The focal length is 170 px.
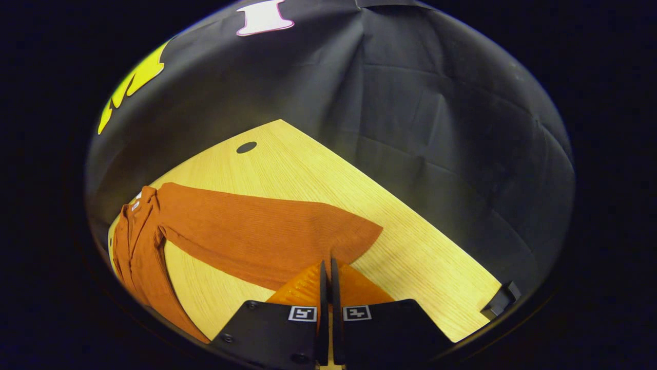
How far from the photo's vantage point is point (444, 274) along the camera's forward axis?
112mm

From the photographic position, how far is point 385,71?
40.4 centimetres

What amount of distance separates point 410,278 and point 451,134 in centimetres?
48.8

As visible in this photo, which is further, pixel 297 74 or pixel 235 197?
pixel 297 74

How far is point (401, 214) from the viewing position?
17.5 centimetres

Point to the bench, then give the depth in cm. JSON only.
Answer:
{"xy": [410, 246], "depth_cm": 14.4}

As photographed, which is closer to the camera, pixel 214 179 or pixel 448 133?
pixel 214 179

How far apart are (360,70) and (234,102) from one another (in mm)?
472

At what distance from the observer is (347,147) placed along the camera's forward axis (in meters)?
0.740

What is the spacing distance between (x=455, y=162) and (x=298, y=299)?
0.568 meters

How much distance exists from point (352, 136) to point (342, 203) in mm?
580

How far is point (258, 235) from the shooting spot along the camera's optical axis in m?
0.173

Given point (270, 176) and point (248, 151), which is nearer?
point (270, 176)

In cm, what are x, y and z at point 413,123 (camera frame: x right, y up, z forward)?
(28.4, 25.3, 45.8)

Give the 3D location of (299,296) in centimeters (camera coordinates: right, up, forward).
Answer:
(-1.9, -7.5, 8.0)

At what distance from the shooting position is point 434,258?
5.05 inches

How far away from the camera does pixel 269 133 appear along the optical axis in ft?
1.351

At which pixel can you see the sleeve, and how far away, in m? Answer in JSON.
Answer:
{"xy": [267, 239], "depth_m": 0.168}

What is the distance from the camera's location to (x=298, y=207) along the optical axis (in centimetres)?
19.9
